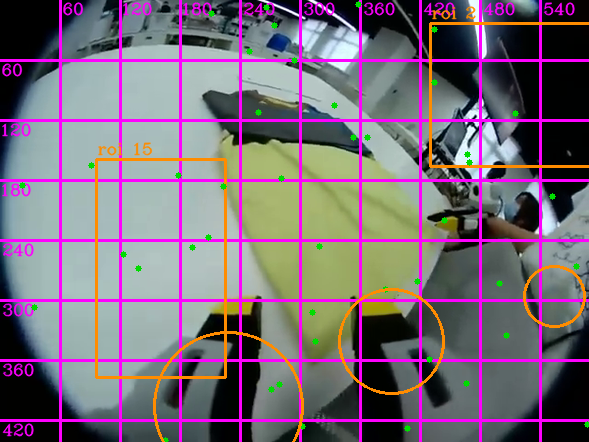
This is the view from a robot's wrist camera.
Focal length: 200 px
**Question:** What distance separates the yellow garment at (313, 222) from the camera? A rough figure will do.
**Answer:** ~20 cm

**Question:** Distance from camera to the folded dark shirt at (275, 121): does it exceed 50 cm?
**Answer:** no

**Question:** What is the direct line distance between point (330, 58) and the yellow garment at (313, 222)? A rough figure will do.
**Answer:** ~641 cm

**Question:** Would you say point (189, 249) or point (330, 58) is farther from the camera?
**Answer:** point (330, 58)

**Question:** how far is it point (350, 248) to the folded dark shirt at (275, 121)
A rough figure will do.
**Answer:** ~23 cm

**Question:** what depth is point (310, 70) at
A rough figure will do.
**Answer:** ~261 cm

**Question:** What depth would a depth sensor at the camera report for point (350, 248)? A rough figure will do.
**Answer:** ~21 cm

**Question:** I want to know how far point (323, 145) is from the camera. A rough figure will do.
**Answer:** ~34 cm

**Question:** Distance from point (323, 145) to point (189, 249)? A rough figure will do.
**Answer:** ~29 cm

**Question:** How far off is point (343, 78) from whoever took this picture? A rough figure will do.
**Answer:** ~227 cm

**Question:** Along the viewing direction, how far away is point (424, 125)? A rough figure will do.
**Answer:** ~380 cm

